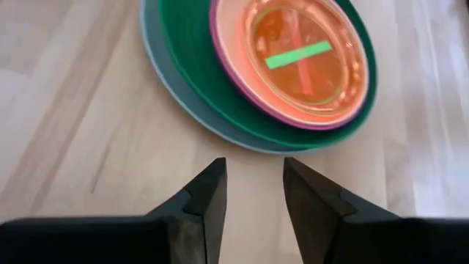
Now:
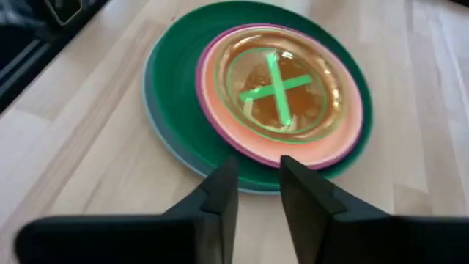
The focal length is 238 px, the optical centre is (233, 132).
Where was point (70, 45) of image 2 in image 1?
out of view
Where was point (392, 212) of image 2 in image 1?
[383, 163]
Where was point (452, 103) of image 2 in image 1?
[426, 63]
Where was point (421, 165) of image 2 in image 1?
[403, 121]
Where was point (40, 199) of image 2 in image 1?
[36, 174]
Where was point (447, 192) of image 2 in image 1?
[421, 143]
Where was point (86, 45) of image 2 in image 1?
out of view
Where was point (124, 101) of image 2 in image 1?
[118, 53]
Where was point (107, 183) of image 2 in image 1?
[116, 151]
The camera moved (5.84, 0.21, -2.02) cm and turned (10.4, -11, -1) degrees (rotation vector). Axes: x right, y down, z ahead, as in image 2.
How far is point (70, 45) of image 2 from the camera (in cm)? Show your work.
Match in image 1: out of view, so can't triangulate
Depth ≈ 26.9 cm
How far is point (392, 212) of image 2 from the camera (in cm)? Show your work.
Match in image 1: (383, 163)
Lens distortion: small
Without the rotation = (383, 163) rotated by (-10.4, 11, 1) degrees = (465, 222)
Parallax in x = 465 − 392 = 73 px
Pixels from centre = 465 − 233 = 232 px
Depth = (focal length × move right − pixels from centre × move ahead) ÷ parallax = (238 × 5.84 − 232 × (-2.02)) ÷ 73 = (1389.92 − (-468.64)) ÷ 73 = 1858.56 ÷ 73 = 25.5 cm
